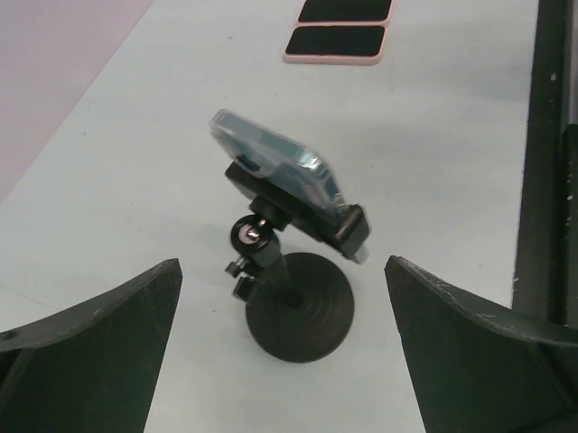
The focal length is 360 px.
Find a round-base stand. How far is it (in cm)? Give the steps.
Pixel: (302, 334)
Endpoints: (269, 353), (339, 268)
Apparent size = √((339 − 269)² + (353 − 268)²) = 110 px
Real size ≈ 10.9 cm
Depth = focal length × real size / apparent size = 360 × 10.9 / 110 = 35.7 cm
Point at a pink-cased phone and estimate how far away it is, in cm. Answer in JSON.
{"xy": [292, 58], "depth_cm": 54.4}
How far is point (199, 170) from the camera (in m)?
0.48
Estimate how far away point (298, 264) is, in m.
0.38
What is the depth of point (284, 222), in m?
0.23
